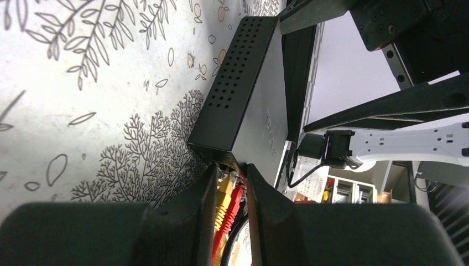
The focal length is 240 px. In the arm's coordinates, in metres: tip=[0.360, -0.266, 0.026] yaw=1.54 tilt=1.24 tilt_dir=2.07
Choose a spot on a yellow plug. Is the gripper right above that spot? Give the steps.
Yellow plug: at (225, 189)
Where the gripper would land: (232, 165)
Error right in the picture: about -0.010 m
Error up in the picture: about -0.012 m
Picture right, in the arm's axes = (cos(yaw), sin(yaw)) = (cos(1.54), sin(1.54)) = (0.031, 1.000)
Picture up, in the arm's axes = (-sin(yaw), cos(yaw)) = (-1.000, 0.031)
Move = error right * picture right + error up * picture up = -0.010 * (0.031, 1.000) + (-0.012) * (-1.000, 0.031) = (0.012, -0.010) m
New position = tip + move = (0.360, -0.266) + (0.012, -0.010) = (0.372, -0.276) m
Distance to move = sqrt(0.012^2 + (-0.010)^2) = 0.016 m
Lined up (within 0.02 m)? 0.016 < 0.02, so yes
